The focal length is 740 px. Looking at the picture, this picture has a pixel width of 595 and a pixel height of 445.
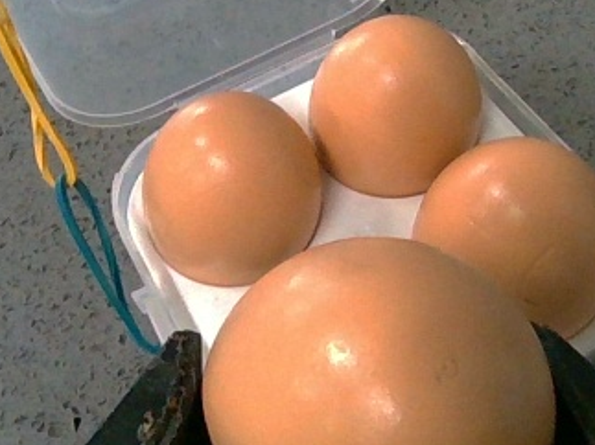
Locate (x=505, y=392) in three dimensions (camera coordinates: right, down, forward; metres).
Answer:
(0.022, 0.018, 0.078)

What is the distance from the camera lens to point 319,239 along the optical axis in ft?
0.576

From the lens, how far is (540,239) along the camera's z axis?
140 mm

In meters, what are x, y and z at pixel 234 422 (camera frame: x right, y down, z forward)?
(-0.007, 0.022, 0.082)

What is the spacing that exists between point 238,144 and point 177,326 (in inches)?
1.65

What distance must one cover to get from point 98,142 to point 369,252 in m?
0.168

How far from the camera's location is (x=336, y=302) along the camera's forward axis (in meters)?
0.081

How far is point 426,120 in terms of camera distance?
164mm

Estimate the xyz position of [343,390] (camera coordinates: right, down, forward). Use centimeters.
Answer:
(0.5, 1.7, 7.6)

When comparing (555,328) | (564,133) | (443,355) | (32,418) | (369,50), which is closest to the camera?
(443,355)

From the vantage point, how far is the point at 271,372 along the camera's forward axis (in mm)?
80

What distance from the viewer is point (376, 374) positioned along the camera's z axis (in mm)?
76

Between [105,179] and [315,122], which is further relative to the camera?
[105,179]

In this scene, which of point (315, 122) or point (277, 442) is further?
point (315, 122)

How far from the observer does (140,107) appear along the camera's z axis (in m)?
0.188

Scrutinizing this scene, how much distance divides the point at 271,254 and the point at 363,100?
0.041 meters

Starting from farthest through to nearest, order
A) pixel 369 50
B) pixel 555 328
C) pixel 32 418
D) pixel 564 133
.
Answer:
pixel 564 133 > pixel 32 418 > pixel 369 50 > pixel 555 328

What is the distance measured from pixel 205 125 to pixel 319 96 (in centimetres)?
3.2

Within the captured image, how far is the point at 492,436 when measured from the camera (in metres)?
0.076

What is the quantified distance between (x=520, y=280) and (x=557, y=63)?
11.9cm

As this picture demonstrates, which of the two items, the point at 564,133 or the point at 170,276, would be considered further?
the point at 564,133

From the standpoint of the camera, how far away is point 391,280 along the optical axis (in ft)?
0.269

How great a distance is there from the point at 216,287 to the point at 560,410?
0.319 feet
